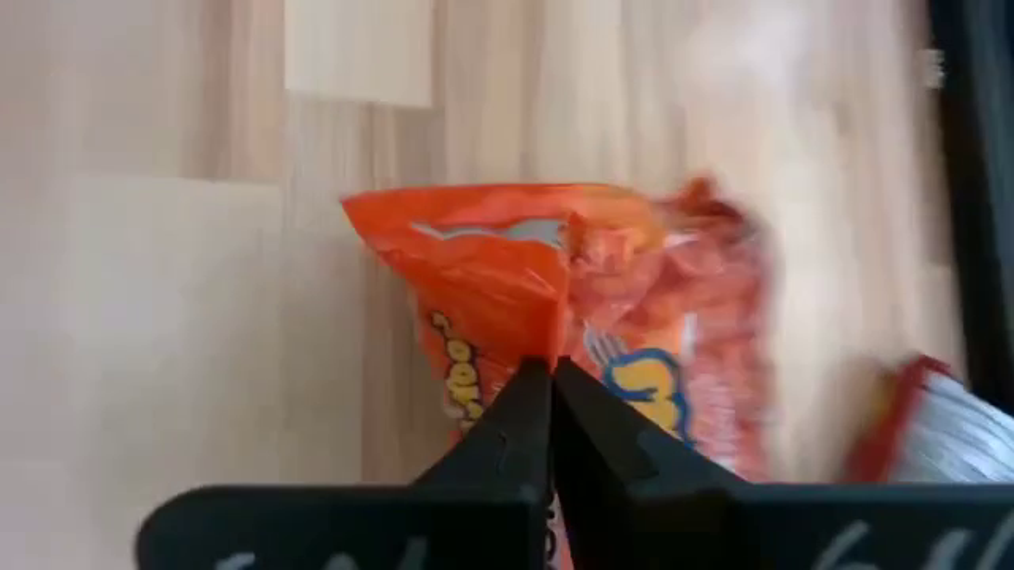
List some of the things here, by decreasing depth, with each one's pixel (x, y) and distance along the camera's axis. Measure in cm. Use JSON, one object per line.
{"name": "black plastic object", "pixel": [973, 41], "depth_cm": 23.8}
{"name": "red and silver packet", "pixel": [927, 428], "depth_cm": 18.7}

